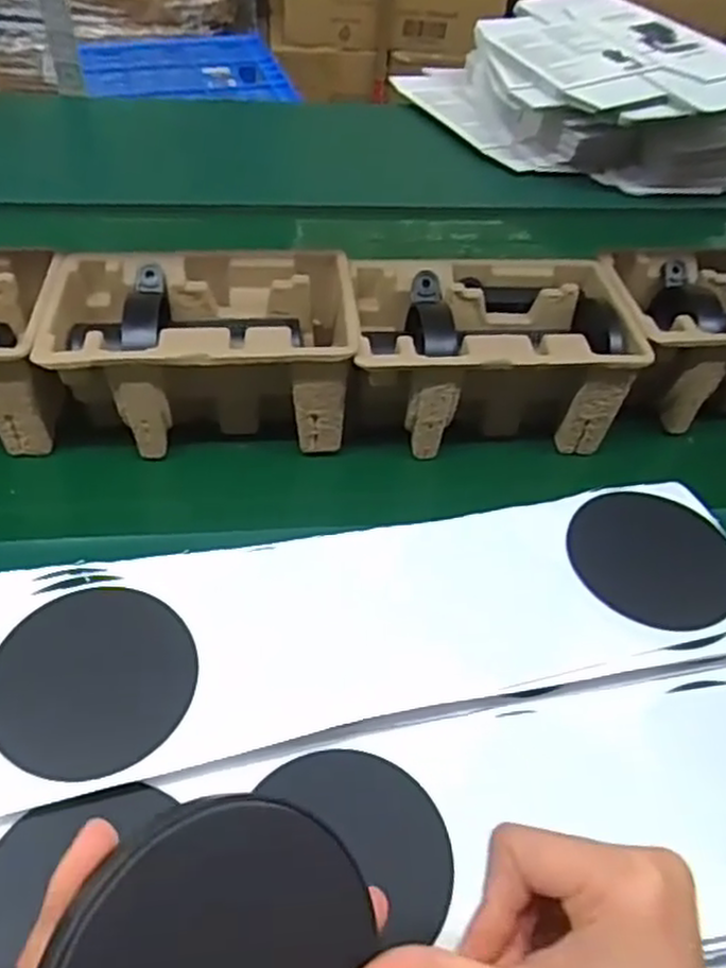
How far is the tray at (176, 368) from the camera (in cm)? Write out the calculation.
Opposite edges: (31, 351), (357, 351)
Real size ≈ 25.9 cm
Size in pixels = 357 - 31 = 326 px
Focal length ≈ 760 px
Distance = focal length × real size / size in pixels = 760 × 25.9 / 326 = 60.4 cm
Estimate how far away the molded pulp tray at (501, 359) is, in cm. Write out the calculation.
Opposite edges: (353, 361), (652, 357)
Real size ≈ 24.8 cm
Size in pixels = √((652 - 353)² + (361 - 357)²) = 299 px
Distance = focal length × real size / size in pixels = 760 × 24.8 / 299 = 63.0 cm
